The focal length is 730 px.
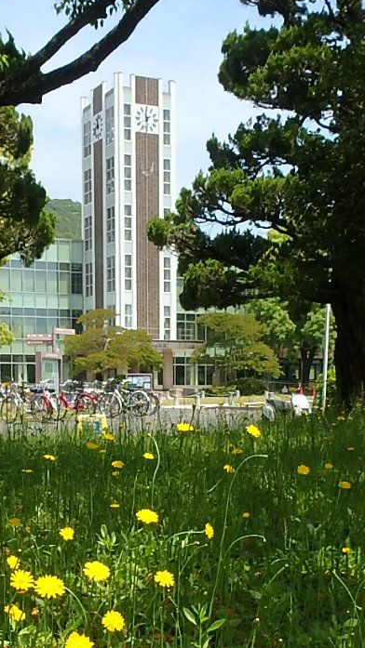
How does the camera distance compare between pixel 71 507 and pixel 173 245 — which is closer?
pixel 71 507

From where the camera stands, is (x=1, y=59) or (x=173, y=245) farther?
(x=173, y=245)

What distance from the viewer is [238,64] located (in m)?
16.5

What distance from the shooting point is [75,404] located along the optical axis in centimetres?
1804

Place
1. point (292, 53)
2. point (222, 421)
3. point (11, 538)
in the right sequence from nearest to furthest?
point (11, 538), point (222, 421), point (292, 53)

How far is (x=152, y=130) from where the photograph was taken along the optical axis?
7603cm

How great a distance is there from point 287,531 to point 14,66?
27.2ft

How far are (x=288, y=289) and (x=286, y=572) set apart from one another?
11.1 metres

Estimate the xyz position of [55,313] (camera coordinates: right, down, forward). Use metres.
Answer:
(-12.04, -0.65, 70.25)

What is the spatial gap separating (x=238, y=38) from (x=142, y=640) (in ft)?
52.1

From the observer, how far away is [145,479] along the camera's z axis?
3.61m

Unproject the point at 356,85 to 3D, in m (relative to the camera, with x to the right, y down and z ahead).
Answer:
(1.86, -2.48, 8.85)

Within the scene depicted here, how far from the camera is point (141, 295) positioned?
69.5m

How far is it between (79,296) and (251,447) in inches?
2766

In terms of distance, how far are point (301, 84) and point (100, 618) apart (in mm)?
14375

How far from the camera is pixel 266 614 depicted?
222 centimetres

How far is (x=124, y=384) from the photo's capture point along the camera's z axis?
2339cm

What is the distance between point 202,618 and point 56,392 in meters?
22.2

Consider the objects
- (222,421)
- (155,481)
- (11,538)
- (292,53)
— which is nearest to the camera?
(11,538)

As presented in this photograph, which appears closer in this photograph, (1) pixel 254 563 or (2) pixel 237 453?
(1) pixel 254 563

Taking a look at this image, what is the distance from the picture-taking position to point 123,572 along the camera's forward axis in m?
2.37

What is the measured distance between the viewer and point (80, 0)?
6.66 meters

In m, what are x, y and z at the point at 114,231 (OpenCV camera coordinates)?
(-6.58, -8.27, 72.47)
